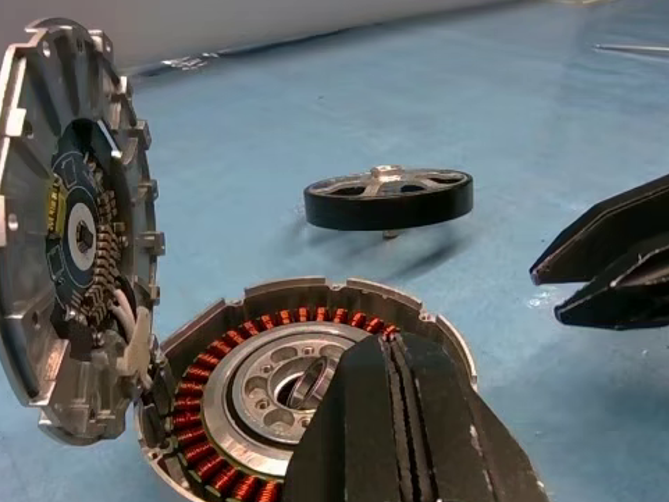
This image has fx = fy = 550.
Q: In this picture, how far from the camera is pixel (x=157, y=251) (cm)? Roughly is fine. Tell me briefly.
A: The distance between the lens and pixel (x=157, y=251) is 17 centimetres.
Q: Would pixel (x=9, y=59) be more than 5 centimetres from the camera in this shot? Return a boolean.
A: true
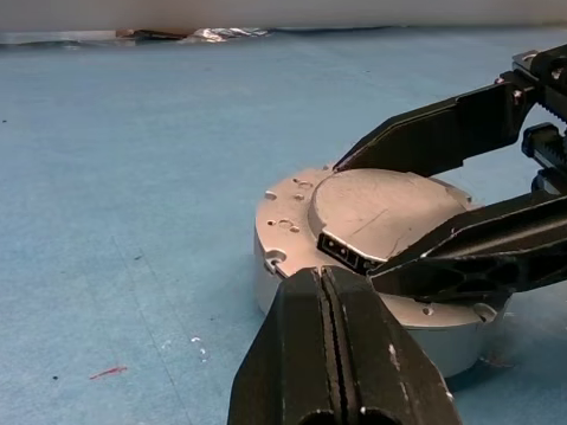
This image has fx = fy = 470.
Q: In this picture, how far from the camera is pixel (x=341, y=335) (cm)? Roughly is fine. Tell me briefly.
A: The distance between the lens and pixel (x=341, y=335) is 7 centimetres.
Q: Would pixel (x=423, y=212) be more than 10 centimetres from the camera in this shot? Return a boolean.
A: true
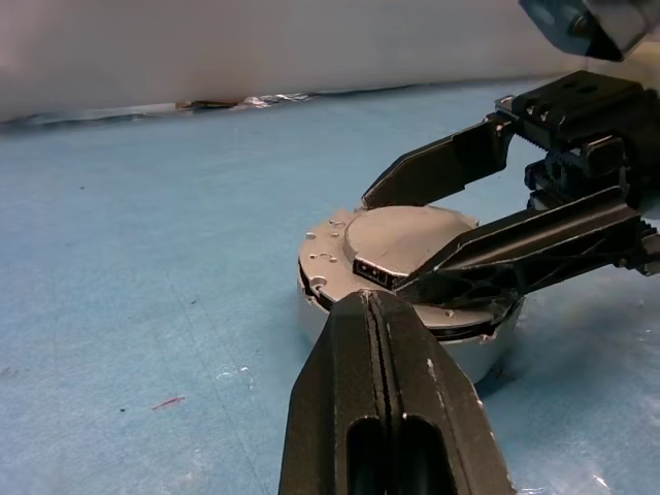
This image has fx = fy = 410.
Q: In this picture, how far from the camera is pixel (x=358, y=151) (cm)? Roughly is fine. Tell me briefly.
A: The distance between the lens and pixel (x=358, y=151) is 43 centimetres.
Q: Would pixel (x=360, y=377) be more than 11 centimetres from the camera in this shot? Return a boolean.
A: false
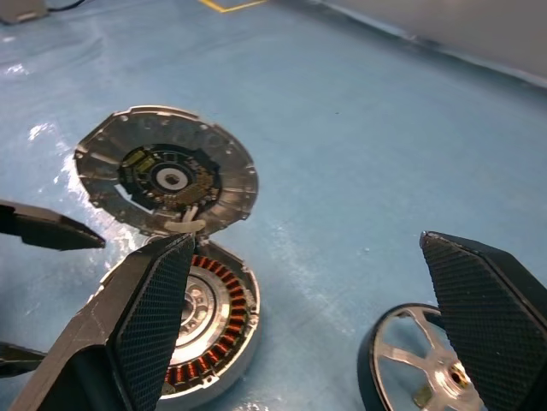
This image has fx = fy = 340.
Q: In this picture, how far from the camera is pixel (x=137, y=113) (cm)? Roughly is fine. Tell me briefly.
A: The distance between the lens and pixel (x=137, y=113) is 15 centimetres.
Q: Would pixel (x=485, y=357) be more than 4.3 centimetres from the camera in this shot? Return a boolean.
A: true
